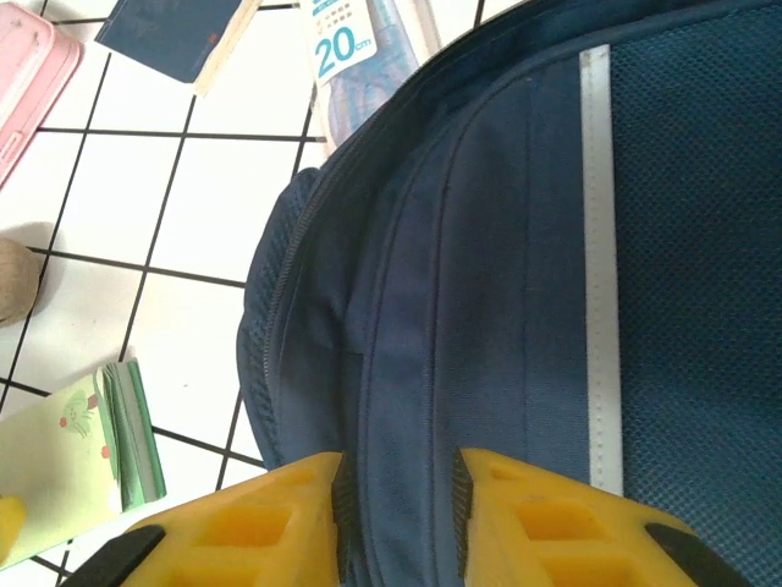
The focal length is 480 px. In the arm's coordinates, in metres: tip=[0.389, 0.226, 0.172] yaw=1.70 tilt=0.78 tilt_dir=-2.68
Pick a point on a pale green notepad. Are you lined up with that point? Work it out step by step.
Pale green notepad: at (80, 461)
Where the gripper would land if it went straight down: (498, 448)
Offset right in the image ≈ -0.256 m
Offset up in the image ≈ -0.007 m
Image right, in the arm's axes = (cos(yaw), sin(yaw)) = (cos(1.70), sin(1.70)) = (-0.129, 0.992)
Image up, in the arm's axes = (-sin(yaw), cos(yaw)) = (-0.992, -0.129)
Move = offset right × image right + offset up × image up = -0.256 × (-0.129, 0.992) + (-0.007) × (-0.992, -0.129) = (0.040, -0.253) m
Target = tip + move = (0.389, 0.226) + (0.040, -0.253) = (0.429, -0.027) m
Length of the move = √(0.040² + (-0.253)²) = 0.256 m
Lined up (within 0.02 m)? 0.256 ≥ 0.02, so no
